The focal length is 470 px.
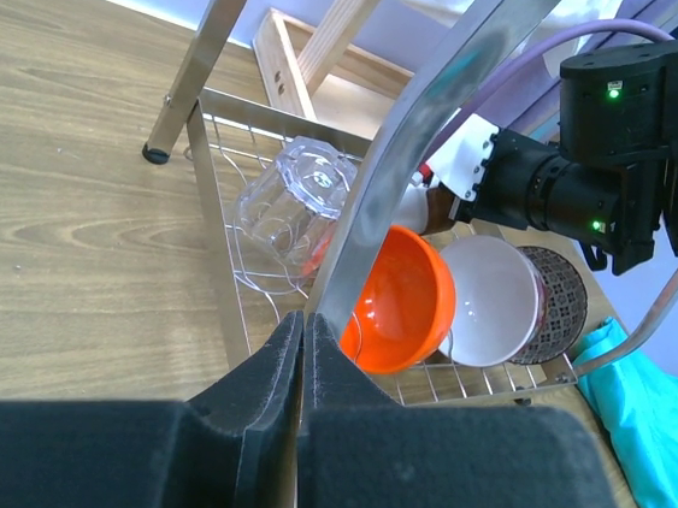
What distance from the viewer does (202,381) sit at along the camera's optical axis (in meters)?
0.332

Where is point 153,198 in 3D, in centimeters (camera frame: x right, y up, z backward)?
(-15.7, 4.7, -39.6)

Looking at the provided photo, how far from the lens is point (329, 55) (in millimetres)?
514

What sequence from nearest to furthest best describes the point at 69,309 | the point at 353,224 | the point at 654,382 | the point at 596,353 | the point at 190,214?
the point at 353,224
the point at 69,309
the point at 190,214
the point at 596,353
the point at 654,382

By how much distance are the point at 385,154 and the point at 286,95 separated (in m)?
0.404

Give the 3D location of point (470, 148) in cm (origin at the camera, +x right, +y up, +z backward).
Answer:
(9.9, 7.9, -36.0)

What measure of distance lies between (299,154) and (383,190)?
14.2 centimetres

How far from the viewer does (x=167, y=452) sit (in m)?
0.033

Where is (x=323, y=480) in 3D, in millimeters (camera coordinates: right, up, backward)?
(-1, -15, -30)

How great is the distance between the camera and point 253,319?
38.7cm

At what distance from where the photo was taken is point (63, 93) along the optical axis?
1.317 ft

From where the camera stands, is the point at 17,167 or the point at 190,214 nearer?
the point at 17,167

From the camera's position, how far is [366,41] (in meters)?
0.691

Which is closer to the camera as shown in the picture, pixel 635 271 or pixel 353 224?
pixel 353 224

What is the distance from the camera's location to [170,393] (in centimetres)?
31.4

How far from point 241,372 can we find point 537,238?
2.618 feet

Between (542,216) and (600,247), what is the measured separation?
45 millimetres

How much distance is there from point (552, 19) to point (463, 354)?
0.326 meters

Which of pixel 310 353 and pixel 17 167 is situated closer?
pixel 310 353

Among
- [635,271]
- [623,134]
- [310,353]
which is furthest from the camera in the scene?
[635,271]

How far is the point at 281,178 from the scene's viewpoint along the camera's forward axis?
0.300 m

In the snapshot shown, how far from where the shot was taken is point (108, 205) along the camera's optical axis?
0.367 metres

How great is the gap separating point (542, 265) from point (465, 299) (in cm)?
7.9
